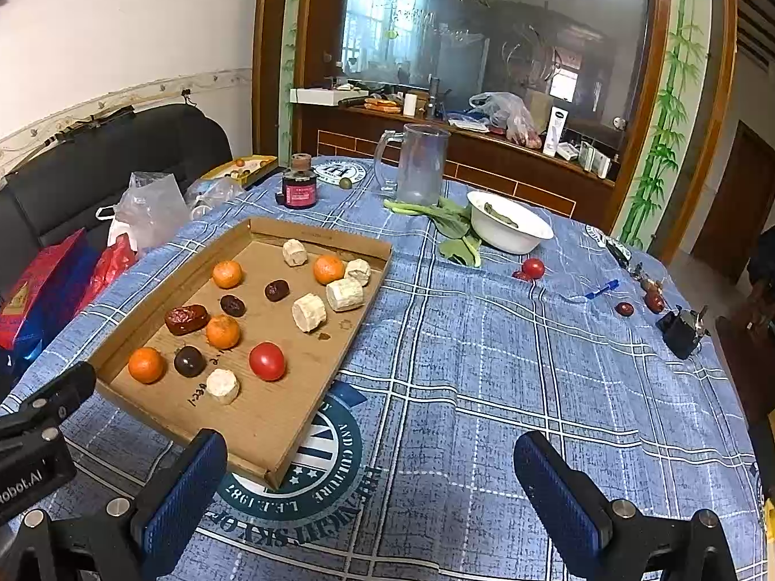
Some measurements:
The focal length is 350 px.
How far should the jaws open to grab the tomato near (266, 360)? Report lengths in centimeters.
about 3.3 cm
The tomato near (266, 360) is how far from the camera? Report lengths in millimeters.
about 276 mm
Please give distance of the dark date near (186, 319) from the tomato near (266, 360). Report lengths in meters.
about 0.105 m
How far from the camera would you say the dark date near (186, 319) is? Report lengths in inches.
about 12.1 in
